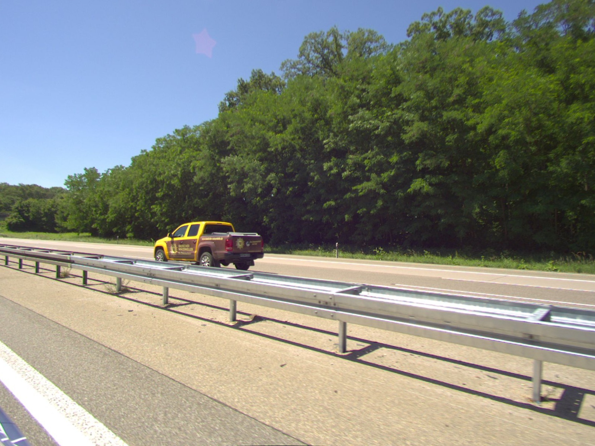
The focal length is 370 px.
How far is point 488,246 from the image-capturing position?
27502 mm

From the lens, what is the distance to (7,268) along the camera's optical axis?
13.5m

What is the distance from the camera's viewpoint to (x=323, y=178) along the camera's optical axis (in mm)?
29901

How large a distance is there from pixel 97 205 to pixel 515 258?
60.3 meters

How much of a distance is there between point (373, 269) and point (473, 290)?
6.47 meters

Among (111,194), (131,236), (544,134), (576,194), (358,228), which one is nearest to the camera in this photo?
(576,194)

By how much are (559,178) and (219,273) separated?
68.3ft

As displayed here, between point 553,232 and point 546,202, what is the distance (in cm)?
228

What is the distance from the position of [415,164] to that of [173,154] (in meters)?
30.0

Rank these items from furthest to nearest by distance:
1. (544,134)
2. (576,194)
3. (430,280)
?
(544,134), (576,194), (430,280)

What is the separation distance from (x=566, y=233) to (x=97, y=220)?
205 feet

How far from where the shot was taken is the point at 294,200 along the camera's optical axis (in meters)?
33.2

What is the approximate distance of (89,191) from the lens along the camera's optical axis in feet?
217

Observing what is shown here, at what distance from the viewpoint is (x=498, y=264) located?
21622mm

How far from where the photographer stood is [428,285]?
11123 millimetres

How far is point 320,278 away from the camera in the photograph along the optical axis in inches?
478

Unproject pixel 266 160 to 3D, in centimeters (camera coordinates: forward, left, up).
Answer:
(3343, 287, 548)

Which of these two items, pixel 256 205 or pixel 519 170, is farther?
pixel 256 205

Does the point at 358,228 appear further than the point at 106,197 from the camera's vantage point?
No

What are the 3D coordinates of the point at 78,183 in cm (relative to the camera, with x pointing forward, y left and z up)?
(6796, 4102, 729)

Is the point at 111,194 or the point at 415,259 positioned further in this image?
the point at 111,194

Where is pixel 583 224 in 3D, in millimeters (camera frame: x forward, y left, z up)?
(23536, -17564, -90)

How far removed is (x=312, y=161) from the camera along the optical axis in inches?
1256
